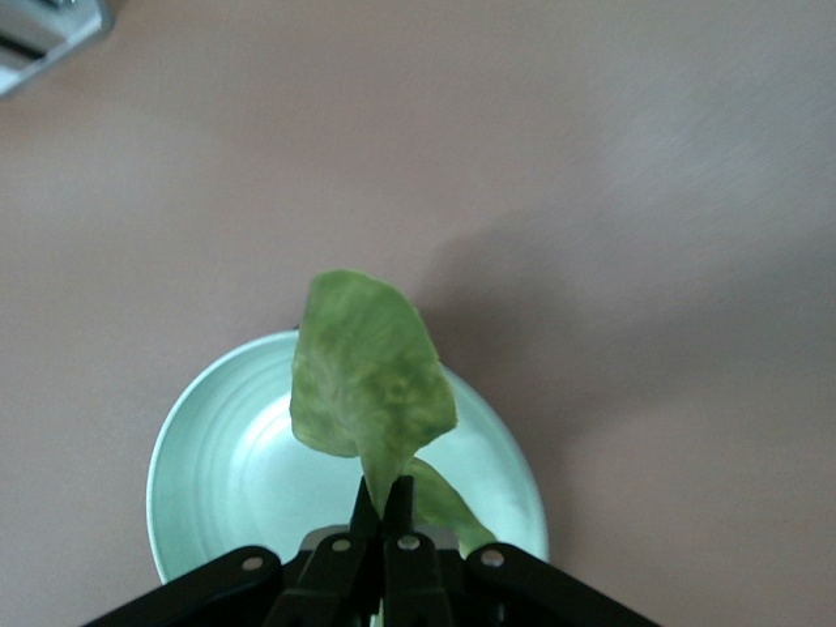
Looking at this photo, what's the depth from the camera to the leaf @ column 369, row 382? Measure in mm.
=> roughly 148 millimeters
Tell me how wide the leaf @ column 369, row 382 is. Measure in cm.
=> roughly 5.7 centimeters
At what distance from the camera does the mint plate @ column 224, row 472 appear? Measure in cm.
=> roughly 26.9 centimeters
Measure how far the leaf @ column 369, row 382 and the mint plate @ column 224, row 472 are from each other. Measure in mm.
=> roughly 164 millimeters
